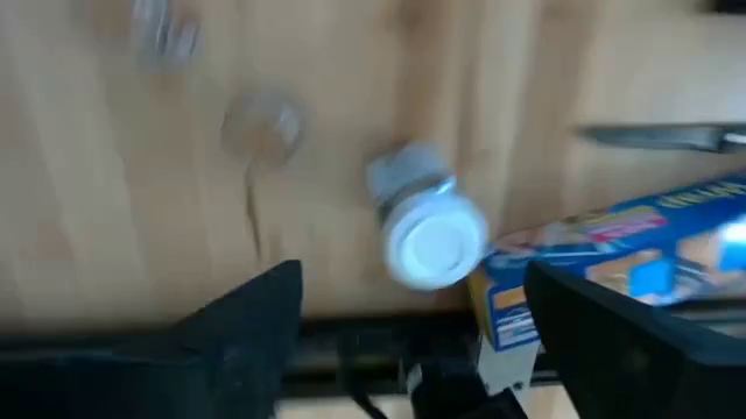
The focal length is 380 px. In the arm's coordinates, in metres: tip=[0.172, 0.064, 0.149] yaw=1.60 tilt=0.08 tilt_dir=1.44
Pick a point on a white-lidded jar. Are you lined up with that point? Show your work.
White-lidded jar: at (434, 238)
Where the gripper would land: (384, 178)
Offset right in the picture ≈ 0.018 m
Offset up in the picture ≈ -0.016 m
Picture right, in the arm's axes = (cos(yaw), sin(yaw)) = (cos(1.60), sin(1.60)) = (-0.029, 1.000)
Picture up, in the arm's axes = (-sin(yaw), cos(yaw)) = (-1.000, -0.029)
Move = offset right · picture right + offset up · picture up = 0.018 · (-0.029, 1.000) + (-0.016) · (-1.000, -0.029) = (0.015, 0.018) m
New position = tip + move = (0.172, 0.064) + (0.015, 0.018) = (0.187, 0.082) m
Length of the move = √(0.015² + 0.018²) = 0.023 m
Lined up (within 0.02 m)? 0.023 ≥ 0.02, so no
